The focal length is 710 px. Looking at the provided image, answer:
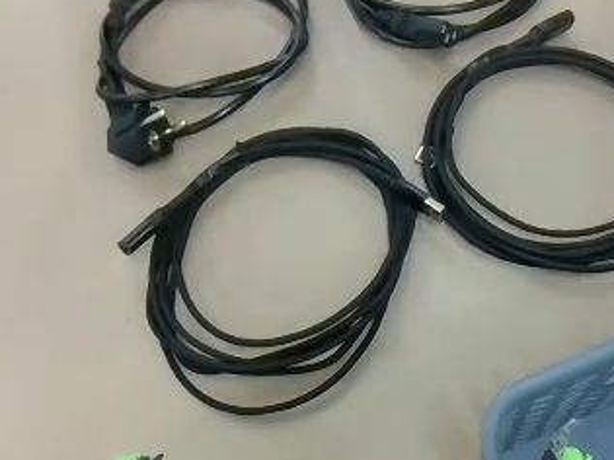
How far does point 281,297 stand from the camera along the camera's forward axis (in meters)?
0.409

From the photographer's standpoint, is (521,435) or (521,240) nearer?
(521,435)

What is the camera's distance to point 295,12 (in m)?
0.477

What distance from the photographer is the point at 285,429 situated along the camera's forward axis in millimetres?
375

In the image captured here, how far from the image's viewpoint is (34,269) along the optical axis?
1.439ft

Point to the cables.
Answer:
(139, 135)

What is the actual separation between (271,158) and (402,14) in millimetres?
133

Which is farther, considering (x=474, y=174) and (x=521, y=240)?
(x=474, y=174)

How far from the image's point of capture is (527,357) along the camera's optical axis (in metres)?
0.375

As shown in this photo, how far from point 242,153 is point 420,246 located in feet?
0.410

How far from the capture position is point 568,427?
0.350 metres

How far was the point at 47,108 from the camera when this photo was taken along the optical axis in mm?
496

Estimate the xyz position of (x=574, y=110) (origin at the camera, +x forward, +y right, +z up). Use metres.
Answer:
(0.440, 0.176, 0.081)

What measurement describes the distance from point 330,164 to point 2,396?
0.254m

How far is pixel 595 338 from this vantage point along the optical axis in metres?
0.374

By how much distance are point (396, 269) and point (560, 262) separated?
0.315 ft

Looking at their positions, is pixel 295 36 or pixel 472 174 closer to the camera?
pixel 472 174

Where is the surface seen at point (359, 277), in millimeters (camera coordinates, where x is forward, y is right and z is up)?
(408, 30, -28)
